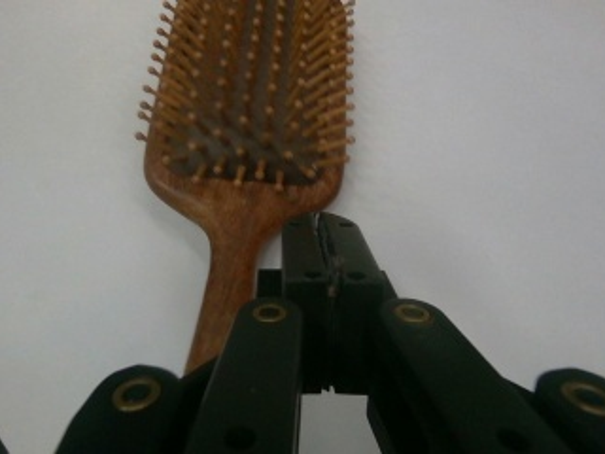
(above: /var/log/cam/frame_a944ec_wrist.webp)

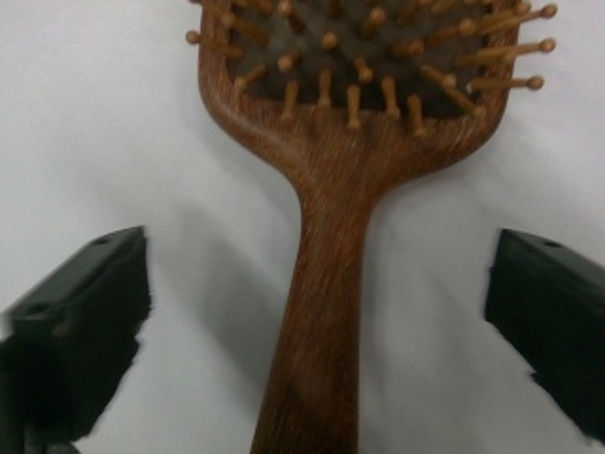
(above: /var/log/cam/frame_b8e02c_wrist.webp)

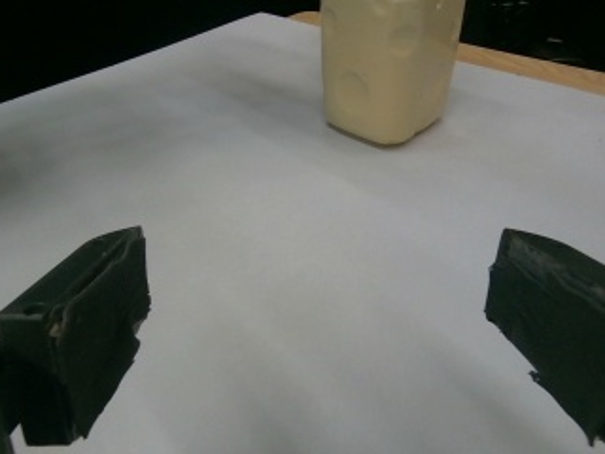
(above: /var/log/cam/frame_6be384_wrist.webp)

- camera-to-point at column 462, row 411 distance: 17.8cm
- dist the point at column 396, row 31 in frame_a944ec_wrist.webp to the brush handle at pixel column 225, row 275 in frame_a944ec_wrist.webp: 16.0cm
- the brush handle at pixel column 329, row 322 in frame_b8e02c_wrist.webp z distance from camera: 10.5cm
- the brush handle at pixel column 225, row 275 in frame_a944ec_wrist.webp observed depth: 14.2cm
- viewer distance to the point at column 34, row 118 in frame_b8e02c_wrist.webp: 11.7cm
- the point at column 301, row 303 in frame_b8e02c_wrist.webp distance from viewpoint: 10.5cm
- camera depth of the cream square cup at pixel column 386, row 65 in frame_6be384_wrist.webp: 27.8cm
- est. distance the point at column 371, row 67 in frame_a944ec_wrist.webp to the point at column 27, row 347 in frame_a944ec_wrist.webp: 19.5cm
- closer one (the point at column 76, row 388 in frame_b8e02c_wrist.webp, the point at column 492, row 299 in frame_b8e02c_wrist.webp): The point at column 76, row 388 in frame_b8e02c_wrist.webp
